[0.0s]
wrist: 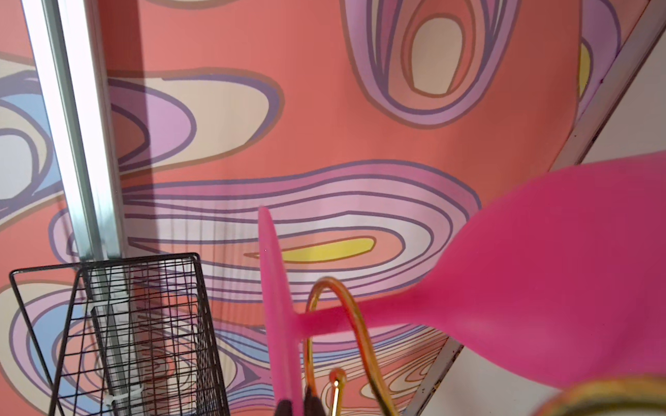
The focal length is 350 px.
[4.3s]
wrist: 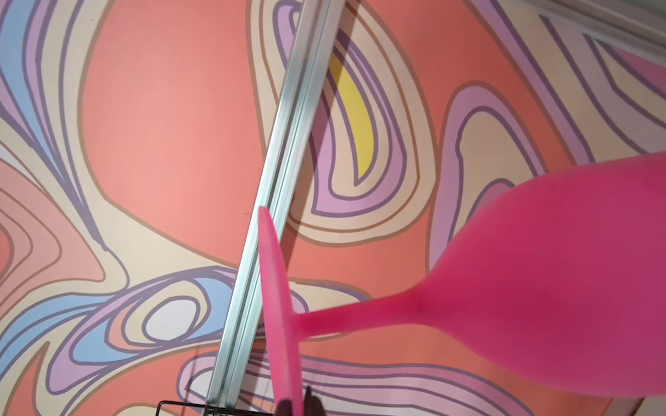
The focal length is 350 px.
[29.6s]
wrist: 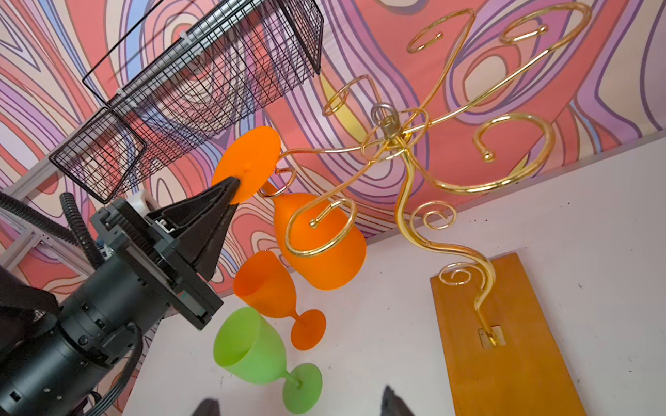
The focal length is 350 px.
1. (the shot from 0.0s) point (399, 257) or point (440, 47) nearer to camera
Point (440, 47).
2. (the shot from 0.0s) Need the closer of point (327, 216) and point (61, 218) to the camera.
Point (61, 218).
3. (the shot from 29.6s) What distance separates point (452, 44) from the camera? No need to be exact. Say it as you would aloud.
Fifty-two centimetres.
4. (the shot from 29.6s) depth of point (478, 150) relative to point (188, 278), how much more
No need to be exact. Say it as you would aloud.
Thirty-seven centimetres.
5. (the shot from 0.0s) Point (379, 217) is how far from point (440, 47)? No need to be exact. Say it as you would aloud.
Seventeen centimetres.
